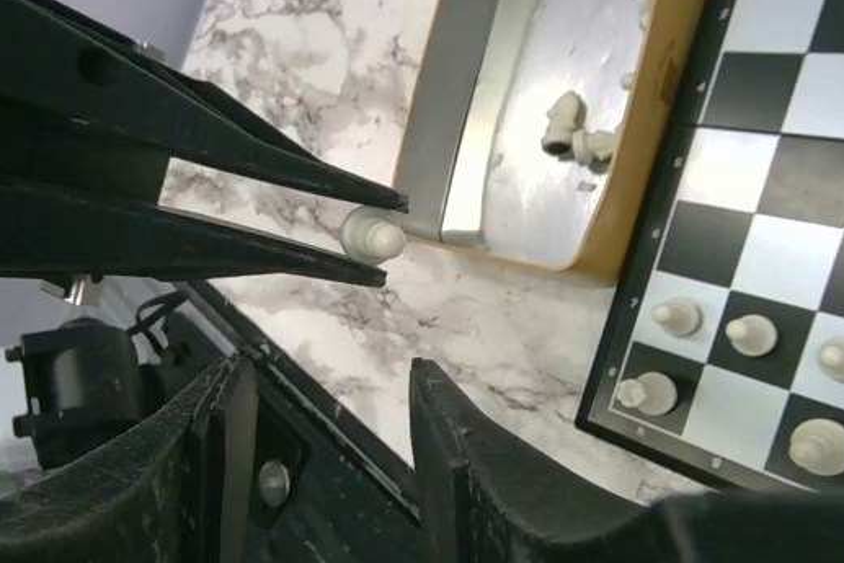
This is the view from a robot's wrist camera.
sideways offset of the tan box near (639, 100) from fingertips	12.1 centimeters right
remaining TCP advance to the tan box near (639, 100)	16.1 centimeters
the pawn near (373, 234) separation from fingertips	4.0 centimeters
